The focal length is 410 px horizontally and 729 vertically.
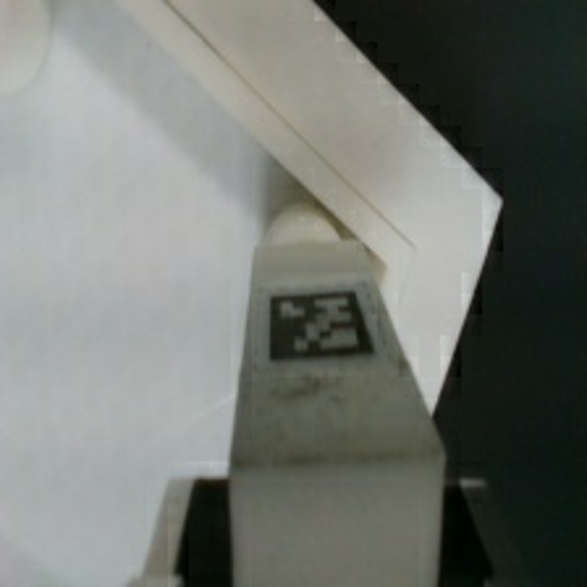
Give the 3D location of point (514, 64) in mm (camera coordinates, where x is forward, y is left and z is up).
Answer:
(150, -78, 46)

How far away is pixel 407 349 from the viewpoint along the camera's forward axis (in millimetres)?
131

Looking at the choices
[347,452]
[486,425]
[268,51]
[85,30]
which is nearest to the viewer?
[347,452]

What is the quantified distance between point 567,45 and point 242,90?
119 mm

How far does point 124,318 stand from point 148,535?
49 mm

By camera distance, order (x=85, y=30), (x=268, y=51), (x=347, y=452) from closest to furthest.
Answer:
1. (x=347, y=452)
2. (x=268, y=51)
3. (x=85, y=30)

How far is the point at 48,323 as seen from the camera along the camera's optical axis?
0.151m

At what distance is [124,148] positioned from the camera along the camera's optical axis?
146mm

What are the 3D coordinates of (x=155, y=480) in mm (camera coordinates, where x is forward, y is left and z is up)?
(159, 54, -41)

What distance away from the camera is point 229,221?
15.0cm

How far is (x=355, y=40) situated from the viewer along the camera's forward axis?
0.481 feet

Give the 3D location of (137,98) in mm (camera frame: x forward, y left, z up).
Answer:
(144, 55, 37)

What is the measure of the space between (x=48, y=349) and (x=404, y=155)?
0.431 ft

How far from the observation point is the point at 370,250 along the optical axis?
127 mm

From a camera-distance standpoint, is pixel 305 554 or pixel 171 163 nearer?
pixel 305 554

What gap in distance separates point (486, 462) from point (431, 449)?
12.1cm

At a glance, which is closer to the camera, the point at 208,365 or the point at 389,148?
the point at 389,148

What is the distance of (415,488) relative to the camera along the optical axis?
6.1cm

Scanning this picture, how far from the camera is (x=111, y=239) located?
5.86 inches

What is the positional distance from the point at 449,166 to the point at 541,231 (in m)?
0.056

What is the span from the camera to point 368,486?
60mm

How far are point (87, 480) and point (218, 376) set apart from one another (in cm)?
5.5

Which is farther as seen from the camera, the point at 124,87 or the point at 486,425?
the point at 486,425
